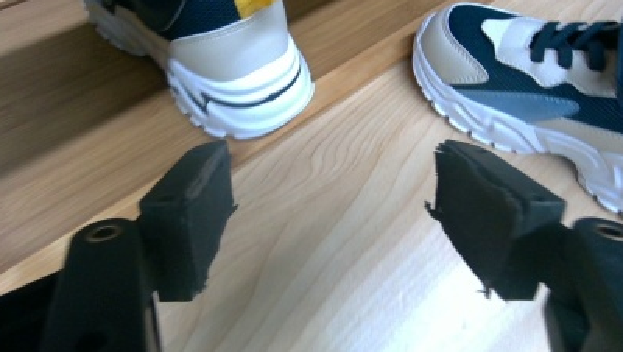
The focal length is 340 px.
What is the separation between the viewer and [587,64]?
18.2 cm

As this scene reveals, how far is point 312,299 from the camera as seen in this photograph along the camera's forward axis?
184 millimetres

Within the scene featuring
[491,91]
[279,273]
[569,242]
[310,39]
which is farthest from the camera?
[310,39]

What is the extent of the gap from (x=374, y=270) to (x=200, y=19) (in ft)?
0.528

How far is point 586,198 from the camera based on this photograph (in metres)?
0.225

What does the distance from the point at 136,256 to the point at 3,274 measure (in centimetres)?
15.8

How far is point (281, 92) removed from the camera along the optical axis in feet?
0.635

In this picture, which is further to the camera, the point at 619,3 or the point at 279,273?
the point at 619,3

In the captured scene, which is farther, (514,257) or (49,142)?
(49,142)

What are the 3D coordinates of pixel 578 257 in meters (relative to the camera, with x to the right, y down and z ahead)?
(0.052, 0.016, 0.065)

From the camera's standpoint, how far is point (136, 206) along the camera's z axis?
188mm

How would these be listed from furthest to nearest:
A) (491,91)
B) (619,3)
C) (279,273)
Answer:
(619,3) → (491,91) → (279,273)

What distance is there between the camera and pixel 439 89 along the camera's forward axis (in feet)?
0.748

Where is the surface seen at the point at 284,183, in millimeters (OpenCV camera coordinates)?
(-17, 4, 212)

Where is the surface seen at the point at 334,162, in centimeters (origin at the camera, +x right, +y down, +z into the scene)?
(1.5, -0.9, 22.1)

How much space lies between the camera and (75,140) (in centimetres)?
20.5

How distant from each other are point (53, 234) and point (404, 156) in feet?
0.691

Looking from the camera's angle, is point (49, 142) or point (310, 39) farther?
point (310, 39)

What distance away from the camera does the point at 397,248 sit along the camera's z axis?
20.1 cm

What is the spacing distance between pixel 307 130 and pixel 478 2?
19.9 centimetres

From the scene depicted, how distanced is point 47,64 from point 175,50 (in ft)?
0.375

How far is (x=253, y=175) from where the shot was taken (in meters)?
0.212

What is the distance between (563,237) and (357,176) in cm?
14.9
